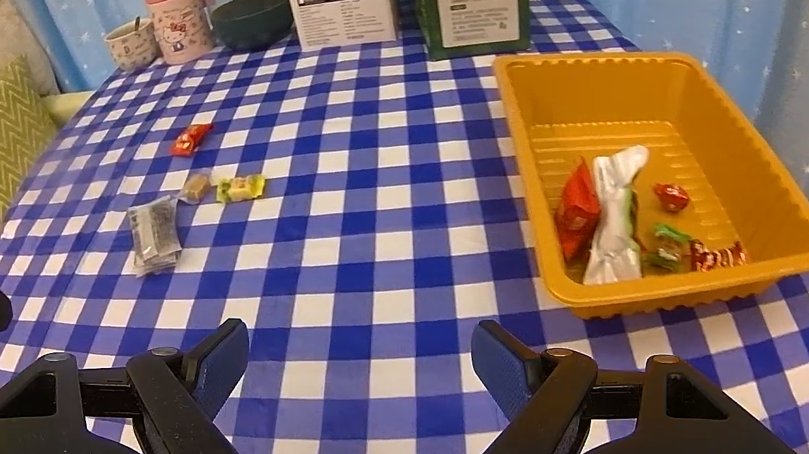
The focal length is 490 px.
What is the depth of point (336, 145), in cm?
46.4
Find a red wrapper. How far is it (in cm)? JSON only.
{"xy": [185, 144], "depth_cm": 49.0}
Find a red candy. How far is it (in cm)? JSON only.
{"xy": [674, 197], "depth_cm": 32.0}
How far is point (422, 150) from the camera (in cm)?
43.9
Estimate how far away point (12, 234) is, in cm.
45.7
